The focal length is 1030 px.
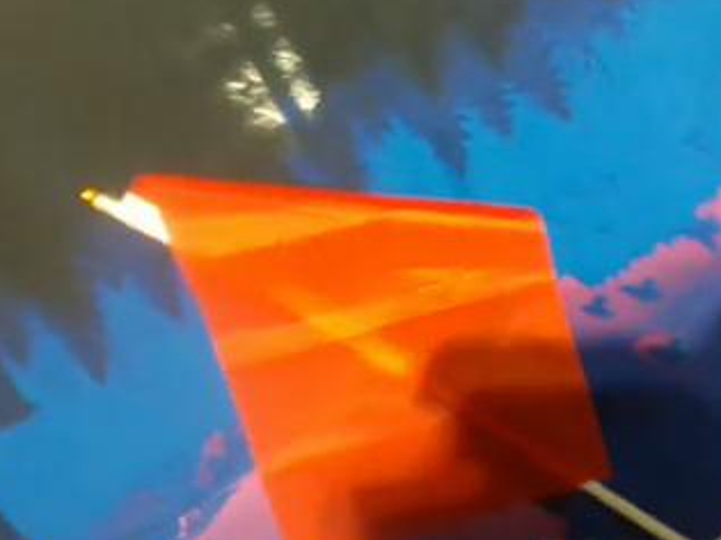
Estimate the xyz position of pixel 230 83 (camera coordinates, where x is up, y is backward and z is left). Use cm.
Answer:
(7.3, -41.7, 5.1)

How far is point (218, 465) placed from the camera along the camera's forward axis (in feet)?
1.396

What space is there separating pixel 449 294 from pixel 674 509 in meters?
0.134

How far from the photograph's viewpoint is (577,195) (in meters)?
0.424

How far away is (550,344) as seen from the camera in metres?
0.425

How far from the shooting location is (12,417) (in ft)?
1.388

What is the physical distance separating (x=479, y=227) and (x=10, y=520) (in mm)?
226

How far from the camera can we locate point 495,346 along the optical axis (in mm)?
425

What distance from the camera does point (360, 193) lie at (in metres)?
0.420

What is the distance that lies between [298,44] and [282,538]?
0.202m

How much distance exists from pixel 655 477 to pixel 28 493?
0.857ft

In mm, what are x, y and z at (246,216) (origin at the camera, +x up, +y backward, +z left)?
(21, -419, 46)

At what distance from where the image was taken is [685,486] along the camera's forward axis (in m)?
0.433

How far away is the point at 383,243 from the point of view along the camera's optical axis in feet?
1.380

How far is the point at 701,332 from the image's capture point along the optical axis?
0.429 metres

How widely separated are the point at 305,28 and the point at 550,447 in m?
0.198

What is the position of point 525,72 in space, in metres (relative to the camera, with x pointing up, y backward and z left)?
(0.079, -0.420, -0.066)

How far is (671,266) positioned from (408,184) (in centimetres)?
11.5
